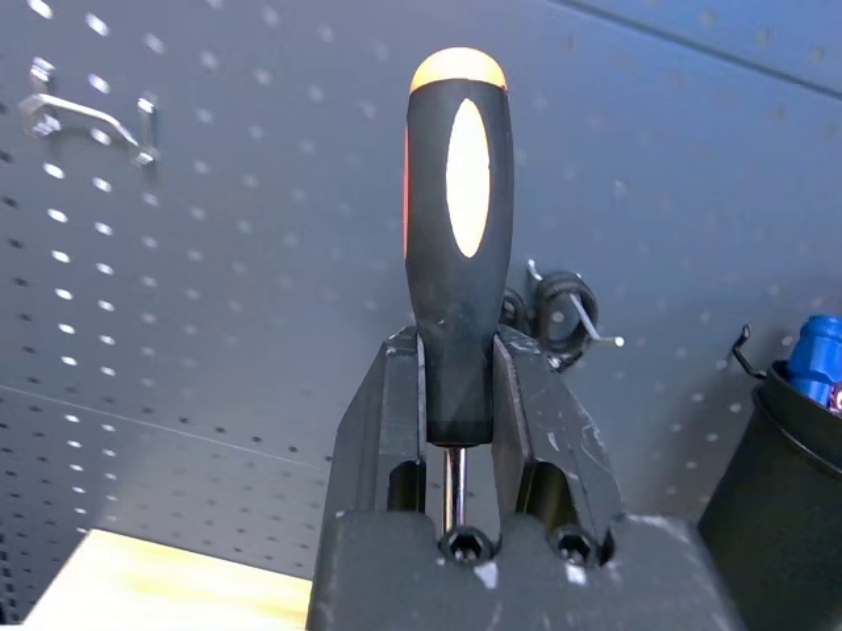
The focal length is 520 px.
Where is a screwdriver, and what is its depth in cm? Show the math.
Location: (454, 251)
Opposite edges: (408, 286), (503, 286)
Apparent size = 503 - 408 = 95 px
Physical size ≈ 2.1 cm
Distance = focal length × physical size / apparent size = 520 × 2.1 / 95 = 11.5 cm
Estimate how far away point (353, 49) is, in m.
0.22
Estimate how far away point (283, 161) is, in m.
0.25
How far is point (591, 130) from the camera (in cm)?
23.1
